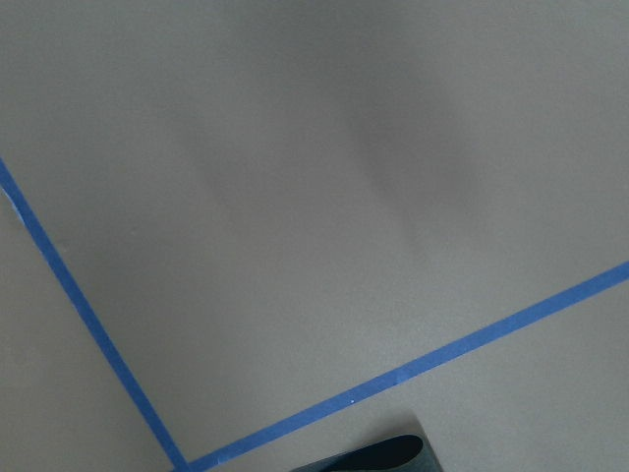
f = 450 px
> Range to the spot at (x=199, y=128) (mm)?
About 273 mm
> When you look at this photo, can you tell me which of the two, the spot at (x=109, y=439) or the spot at (x=144, y=37), is positioned farther away from the camera that took it?
The spot at (x=109, y=439)
> The spot at (x=155, y=333) — depth (mm)?
About 297 mm
> In this image, is the spot at (x=70, y=164) over 470 mm away from the camera? Reply YES or NO.
NO
> The spot at (x=392, y=235) is how far from the camera (mm)?
About 278 mm
> Please tell me the depth of the spot at (x=618, y=302) as seen from the camera. (in mm)
About 277 mm
